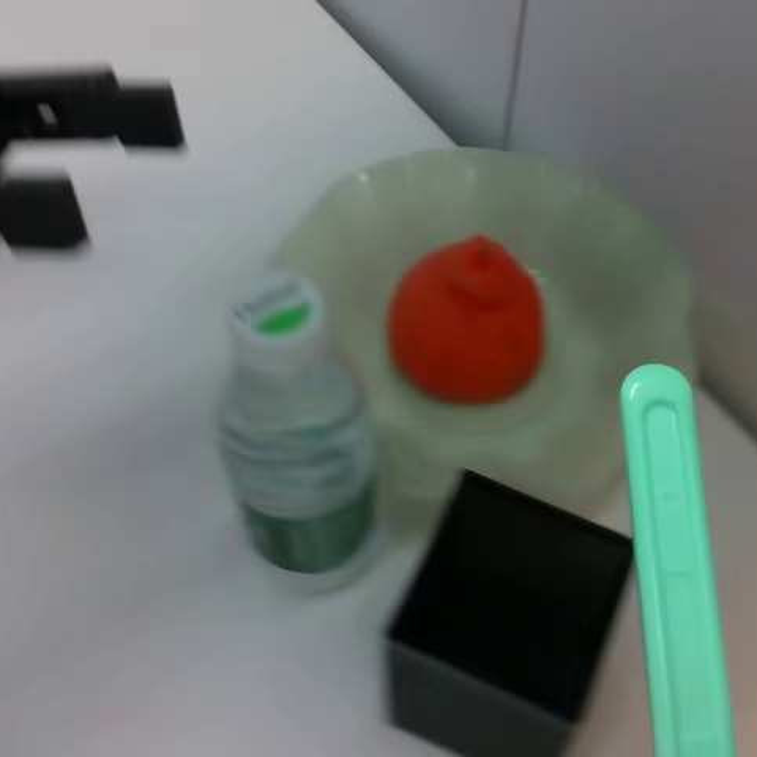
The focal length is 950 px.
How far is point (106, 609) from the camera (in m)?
0.433
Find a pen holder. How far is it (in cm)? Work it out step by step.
Pixel: (508, 623)
Opposite edges: (410, 591), (597, 667)
Size in the image = sqrt((597 - 410)^2 + (667 - 591)^2) = 202 px
Physical size ≈ 6.8 cm
Depth = focal length * physical size / size in the image = 950 * 6.8 / 202 = 32.0 cm
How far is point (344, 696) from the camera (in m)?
0.416
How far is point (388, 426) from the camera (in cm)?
48.1
